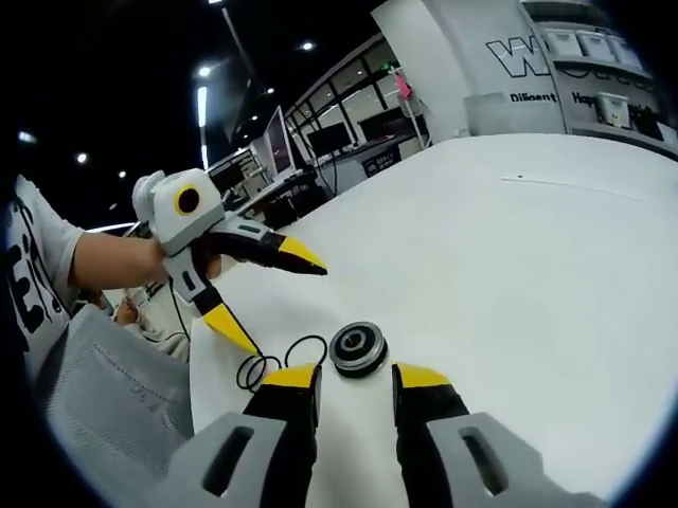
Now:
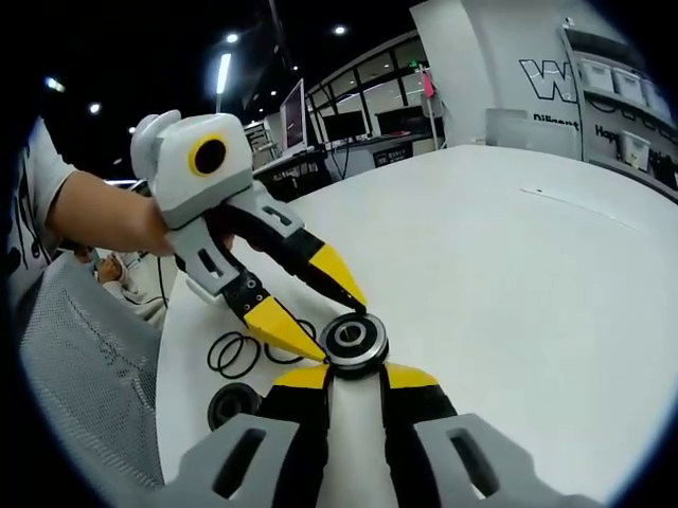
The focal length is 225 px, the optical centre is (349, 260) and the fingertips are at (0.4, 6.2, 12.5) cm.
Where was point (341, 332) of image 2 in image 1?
[346, 340]
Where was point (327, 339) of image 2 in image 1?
[335, 347]
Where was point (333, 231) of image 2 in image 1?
[330, 247]
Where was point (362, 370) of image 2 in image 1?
[364, 371]
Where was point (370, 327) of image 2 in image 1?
[369, 333]
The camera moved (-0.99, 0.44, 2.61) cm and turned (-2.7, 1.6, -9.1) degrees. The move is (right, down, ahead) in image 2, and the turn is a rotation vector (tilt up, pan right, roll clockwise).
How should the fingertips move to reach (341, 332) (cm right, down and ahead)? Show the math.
Match in image 1: (346, 340)
Lens distortion: small
Without the rotation = (346, 340) rotated by (2.7, -1.6, 9.1) degrees = (328, 326)
Parallax in x = 328 − 341 = -13 px
Pixels from centre = 328 − 349 = -21 px
Depth = (focal length × move right − pixels from centre × move ahead) ÷ parallax = (225 × (-0.99) − (-21) × 2.61) ÷ (-13) = (-222.75 − (-54.81)) ÷ (-13) = -167.94 ÷ (-13) = 12.9 cm
Right of the camera ≈ -0.5 cm
Down from the camera ≈ 4.3 cm
From the fingertips = (right, down, depth) − fingertips = (-0.5, 4.3, 12.9) − (0.4, 6.2, 12.5) = (-0.9, -1.9, 0.4) cm
Between the fingers? no
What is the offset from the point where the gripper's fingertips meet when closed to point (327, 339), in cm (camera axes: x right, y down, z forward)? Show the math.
Match in image 1: (335, 347)
Lens distortion: small
Without the rotation = (335, 347) rotated by (2.7, -1.6, 9.1) degrees = (316, 332)
Parallax in x = 316 − 327 = -11 px
Pixels from centre = 316 − 349 = -33 px
Depth = (focal length × move right − pixels from centre × move ahead) ÷ parallax = (225 × (-0.99) − (-33) × 2.61) ÷ (-11) = (-222.75 − (-86.13)) ÷ (-11) = -136.62 ÷ (-11) = 12.4 cm
Right of the camera ≈ -1.2 cm
Down from the camera ≈ 4.6 cm
From the fingertips = (right, down, depth) − fingertips = (-1.2, 4.6, 12.4) − (0.4, 6.2, 12.5) = (-1.6, -1.6, -0.1) cm
Between the fingers? maybe
